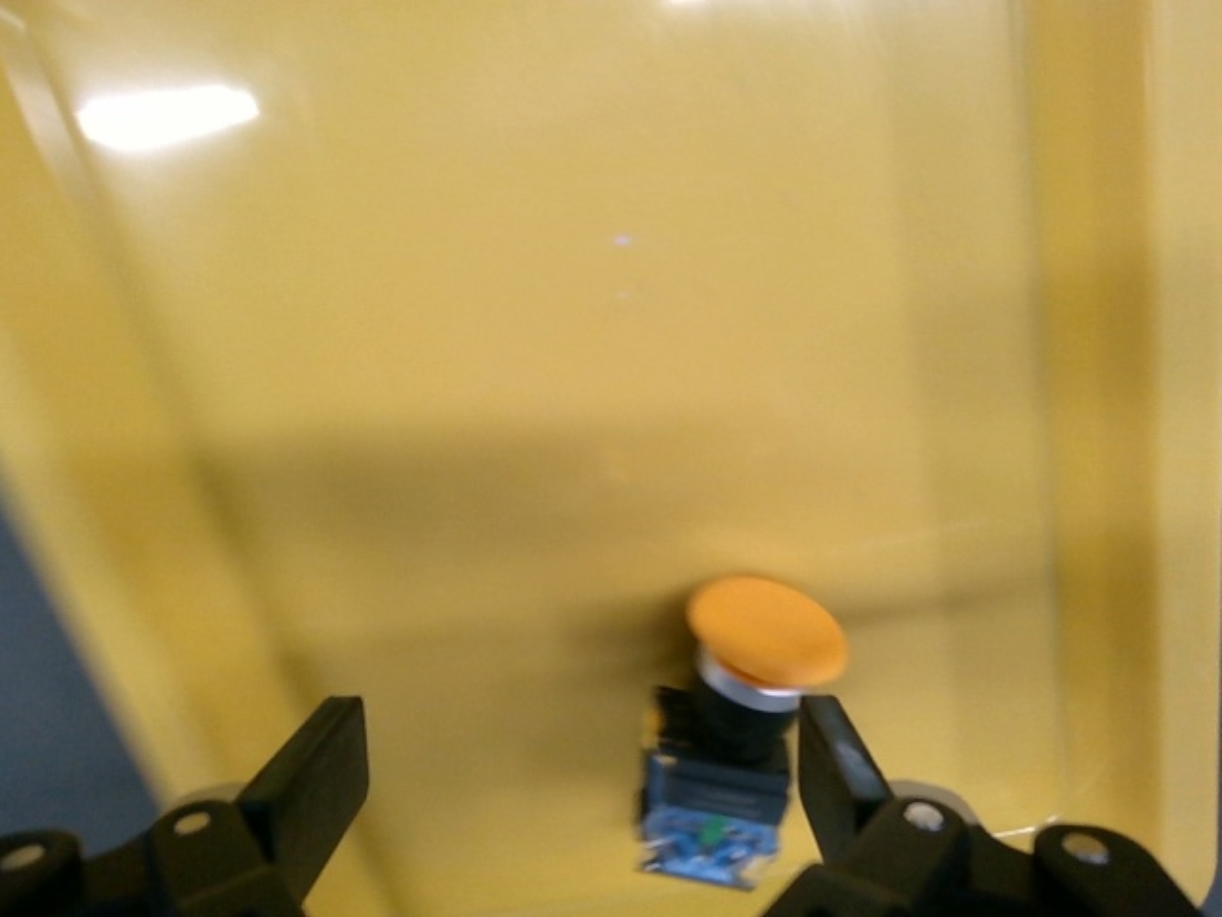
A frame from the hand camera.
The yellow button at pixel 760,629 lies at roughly 186 mm from the camera.
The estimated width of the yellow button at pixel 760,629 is 38 mm.
